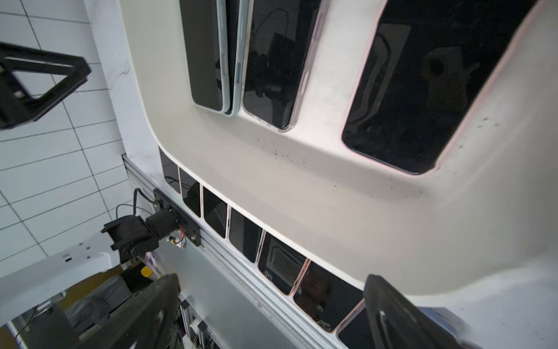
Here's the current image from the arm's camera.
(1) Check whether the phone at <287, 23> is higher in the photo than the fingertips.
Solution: yes
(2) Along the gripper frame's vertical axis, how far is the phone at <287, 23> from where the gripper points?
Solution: up: 12.3 centimeters
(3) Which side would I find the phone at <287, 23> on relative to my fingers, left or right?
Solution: right
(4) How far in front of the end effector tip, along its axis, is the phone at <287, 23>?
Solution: 15.1 centimeters
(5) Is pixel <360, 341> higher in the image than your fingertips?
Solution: no
